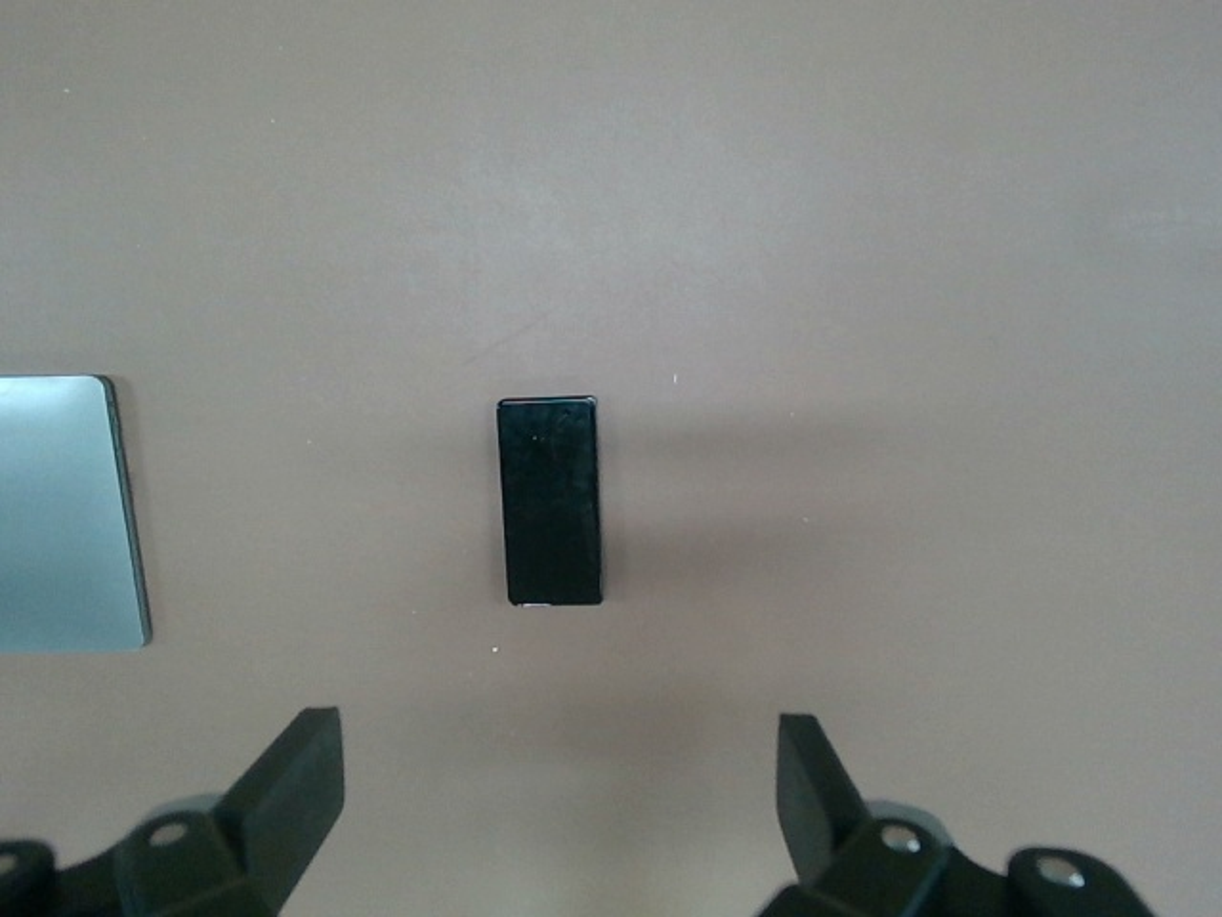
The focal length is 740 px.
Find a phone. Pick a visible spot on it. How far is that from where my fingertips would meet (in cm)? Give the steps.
Where the fingertips would meet: at (567, 730), depth ≈ 16.4 cm
Phone: at (545, 434), depth ≈ 53.5 cm
Forward = object depth - fingertip depth = 53.5 - 16.4 = 37.1 cm
Right of the fingertips ≈ -4.0 cm
Down from the fingertips ≈ -7.9 cm
Total distance = √(forward² + right² + down²) = √(37.1² + (-4.0)² + (-7.9)²) = 38.1 cm
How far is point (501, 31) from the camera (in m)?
0.494
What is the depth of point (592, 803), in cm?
59.8
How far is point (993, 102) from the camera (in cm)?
50.3
